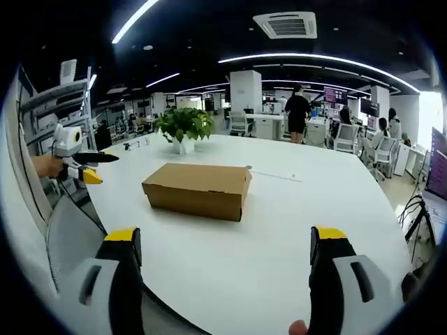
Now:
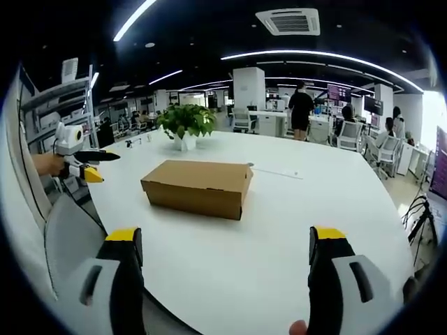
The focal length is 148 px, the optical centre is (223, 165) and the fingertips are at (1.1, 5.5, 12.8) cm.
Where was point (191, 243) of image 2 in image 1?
[192, 244]
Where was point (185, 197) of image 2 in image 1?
[186, 200]
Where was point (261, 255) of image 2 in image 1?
[262, 255]
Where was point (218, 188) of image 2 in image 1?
[218, 190]
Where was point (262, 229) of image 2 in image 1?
[262, 230]
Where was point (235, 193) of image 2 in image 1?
[235, 195]
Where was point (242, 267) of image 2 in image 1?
[244, 267]
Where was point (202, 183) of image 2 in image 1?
[202, 185]
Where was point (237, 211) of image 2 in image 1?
[237, 213]
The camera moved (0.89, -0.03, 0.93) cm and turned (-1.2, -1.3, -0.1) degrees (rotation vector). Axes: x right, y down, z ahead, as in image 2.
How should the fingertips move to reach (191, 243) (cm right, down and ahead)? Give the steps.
In image 1: (192, 244)
Lens distortion: too large to triangulate
Depth by eye ~ 29.4 cm
Right of the camera ~ -7.4 cm
Down from the camera ~ 17.7 cm
From the fingertips = (right, down, depth) - fingertips = (-7.4, 17.7, 29.4) - (1.1, 5.5, 12.8) = (-8.5, 12.2, 16.6) cm
Between the fingers? no
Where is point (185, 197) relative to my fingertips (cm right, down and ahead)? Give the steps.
In image 1: (186, 200)
Lens distortion: small
Without the rotation = (186, 200) rotated by (1.2, 1.3, 0.1) degrees = (190, 197)
Parallax in x = 190 - 185 = 5 px, too small to triangulate
Depth by eye ~ 37.1 cm
Right of the camera ~ -10.1 cm
Down from the camera ~ 8.6 cm
From the fingertips = (right, down, depth) - fingertips = (-10.1, 8.6, 37.1) - (1.1, 5.5, 12.8) = (-11.2, 3.1, 24.3) cm
Between the fingers? no
